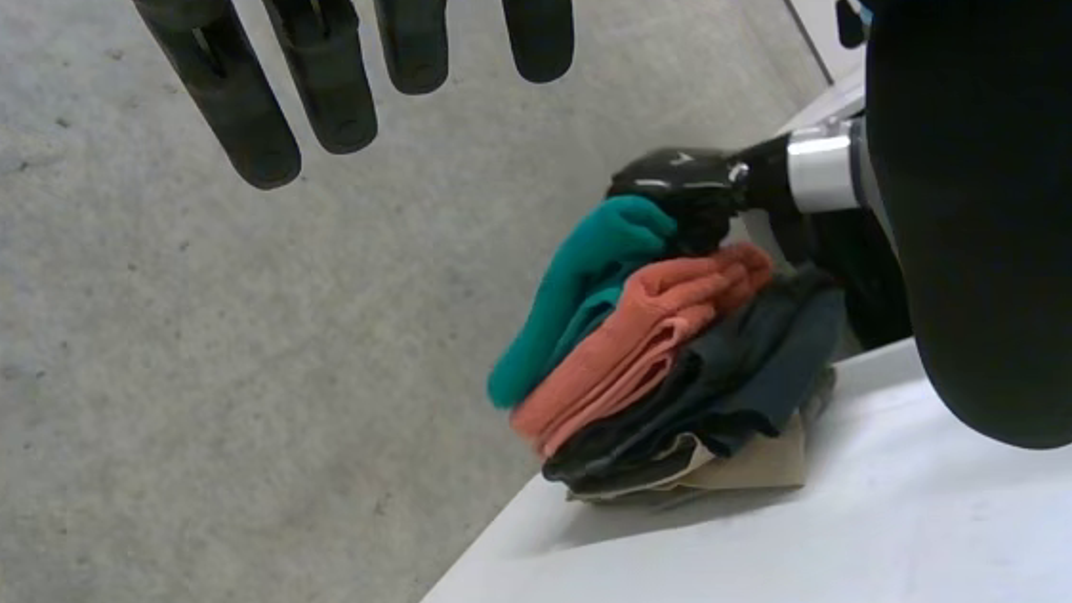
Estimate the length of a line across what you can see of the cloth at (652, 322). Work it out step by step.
Real size: about 23.5 cm
Opposite edges: (528, 437), (737, 245)
Size in the image = sqrt((737 - 528)^2 + (437 - 245)^2) = 284 px
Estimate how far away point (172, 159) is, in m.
0.774
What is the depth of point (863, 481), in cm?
51.5
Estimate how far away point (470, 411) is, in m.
0.948
